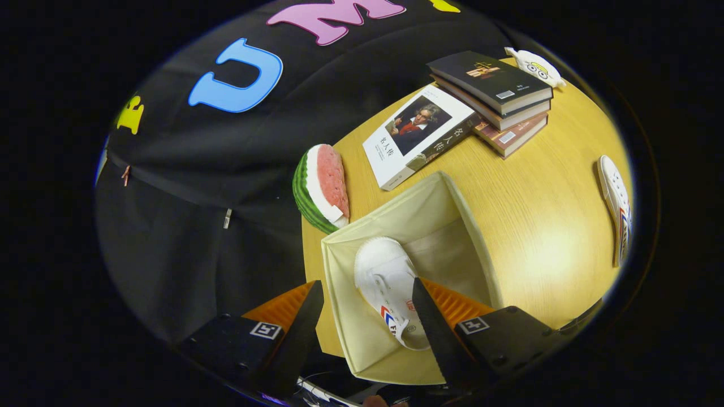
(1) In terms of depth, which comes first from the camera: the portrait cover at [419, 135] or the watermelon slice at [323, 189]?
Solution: portrait cover
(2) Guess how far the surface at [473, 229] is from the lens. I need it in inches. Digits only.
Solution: 5.9
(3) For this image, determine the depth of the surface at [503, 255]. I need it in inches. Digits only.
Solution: 9.4
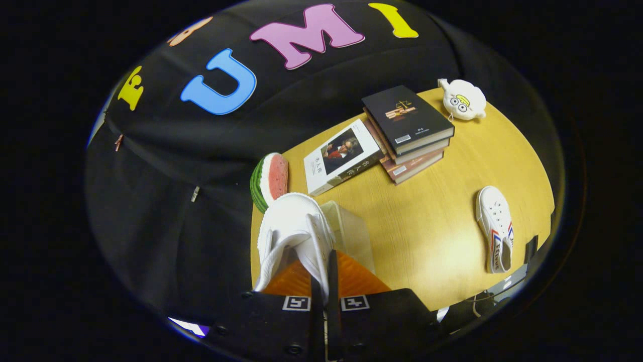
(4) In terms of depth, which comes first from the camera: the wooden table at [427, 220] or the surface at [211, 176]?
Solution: wooden table at [427, 220]
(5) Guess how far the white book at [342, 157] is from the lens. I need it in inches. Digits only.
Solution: 18.4
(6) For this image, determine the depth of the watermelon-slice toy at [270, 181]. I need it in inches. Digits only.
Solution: 20.2
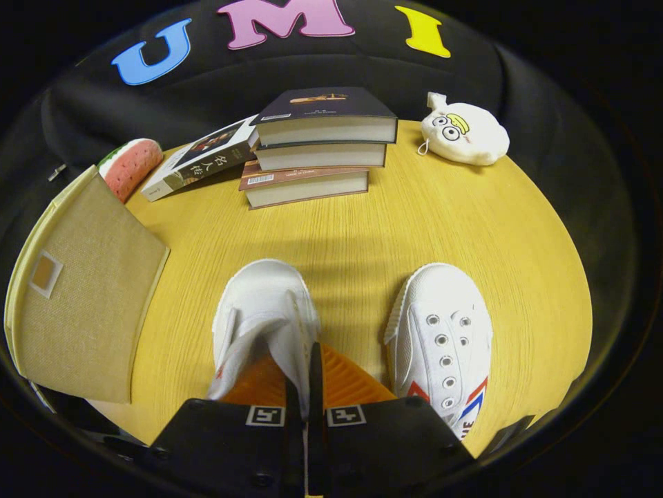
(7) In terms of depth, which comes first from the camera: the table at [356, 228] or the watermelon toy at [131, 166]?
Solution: table
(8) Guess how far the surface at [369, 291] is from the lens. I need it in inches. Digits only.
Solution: 8.2
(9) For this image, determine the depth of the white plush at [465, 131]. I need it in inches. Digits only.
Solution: 10.8
